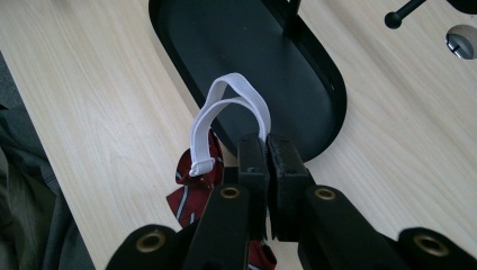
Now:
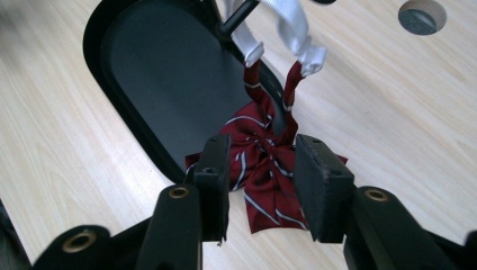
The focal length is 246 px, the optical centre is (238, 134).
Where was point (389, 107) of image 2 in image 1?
[427, 117]
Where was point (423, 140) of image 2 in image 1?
[451, 150]
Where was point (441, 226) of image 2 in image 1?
[456, 225]
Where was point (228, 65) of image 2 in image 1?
[287, 51]
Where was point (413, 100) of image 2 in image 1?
[448, 114]
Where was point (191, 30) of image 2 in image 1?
[255, 11]
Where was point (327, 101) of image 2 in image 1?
[374, 102]
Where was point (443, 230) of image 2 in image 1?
[457, 228]
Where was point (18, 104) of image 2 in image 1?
[65, 49]
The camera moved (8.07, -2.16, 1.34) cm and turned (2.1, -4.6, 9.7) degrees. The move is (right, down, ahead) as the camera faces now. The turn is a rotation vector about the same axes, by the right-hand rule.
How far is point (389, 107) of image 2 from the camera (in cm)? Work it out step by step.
Same point in image 1: (427, 117)
Lens distortion: small
Corrected for the turn = (427, 117) rotated by (-2.1, 4.6, -9.7) degrees = (454, 90)
Disparity in x = 454 - 389 = 65 px
Pixels from centre = 454 - 238 = 216 px
Depth = (focal length * move right - pixels from centre * move ahead) / disparity = (246 * 8.07 - 216 * 1.34) / 65 = (1985.22 - 289.44) / 65 = 1695.78 / 65 = 26.1 cm
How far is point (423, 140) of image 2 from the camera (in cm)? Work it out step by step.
Same point in image 1: (451, 150)
Lens distortion: small
Corrected for the turn = (451, 150) rotated by (-2.1, 4.6, -9.7) degrees = (489, 120)
Disparity in x = 489 - 423 = 66 px
Pixels from centre = 489 - 238 = 251 px
Depth = (focal length * move right - pixels from centre * move ahead) / disparity = (246 * 8.07 - 251 * 1.34) / 66 = (1985.22 - 336.34) / 66 = 1648.88 / 66 = 25.0 cm
